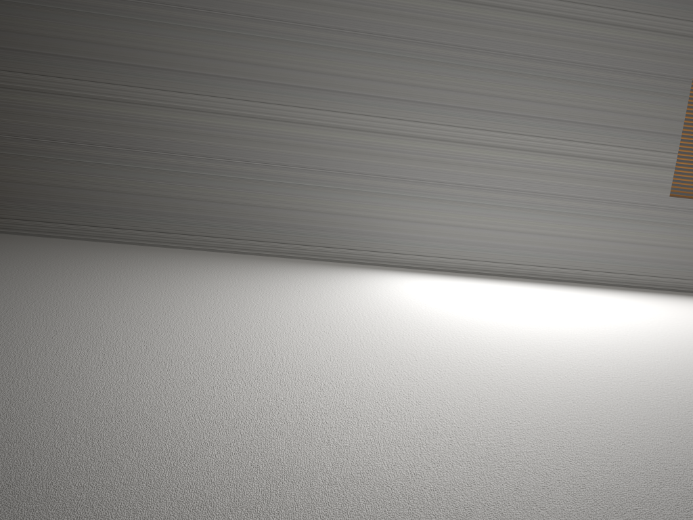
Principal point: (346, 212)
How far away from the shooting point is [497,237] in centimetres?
402

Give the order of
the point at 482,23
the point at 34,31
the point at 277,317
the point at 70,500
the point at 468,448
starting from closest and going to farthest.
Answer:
the point at 70,500
the point at 468,448
the point at 277,317
the point at 34,31
the point at 482,23

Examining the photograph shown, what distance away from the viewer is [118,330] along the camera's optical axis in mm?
2329

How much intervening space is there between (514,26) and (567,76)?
0.49 m

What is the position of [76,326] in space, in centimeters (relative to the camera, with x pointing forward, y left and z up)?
(231, 104, -44)

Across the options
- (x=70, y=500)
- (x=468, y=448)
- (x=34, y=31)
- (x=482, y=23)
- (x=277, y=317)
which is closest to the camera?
(x=70, y=500)

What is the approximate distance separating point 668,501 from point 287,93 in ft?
9.36

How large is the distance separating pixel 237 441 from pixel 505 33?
3089 millimetres

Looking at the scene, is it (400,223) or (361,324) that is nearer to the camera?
(361,324)

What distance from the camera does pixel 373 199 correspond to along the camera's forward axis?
3.87 m

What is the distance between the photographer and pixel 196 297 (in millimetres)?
2839

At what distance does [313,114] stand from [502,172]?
4.29 feet

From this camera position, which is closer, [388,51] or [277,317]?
[277,317]

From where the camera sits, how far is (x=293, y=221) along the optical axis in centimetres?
382

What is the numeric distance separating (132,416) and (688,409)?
196cm

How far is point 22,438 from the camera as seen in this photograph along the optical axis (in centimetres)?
154

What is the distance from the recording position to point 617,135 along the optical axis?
4.02 metres

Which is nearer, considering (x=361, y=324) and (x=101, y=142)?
(x=361, y=324)

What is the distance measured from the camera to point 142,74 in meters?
3.56

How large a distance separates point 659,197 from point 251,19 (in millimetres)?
2975

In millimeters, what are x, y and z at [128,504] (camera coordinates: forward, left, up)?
(1335, 486, -651)

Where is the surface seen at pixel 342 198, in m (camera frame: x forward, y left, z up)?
(3.84, 0.02, 0.09)

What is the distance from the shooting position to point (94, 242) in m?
3.66
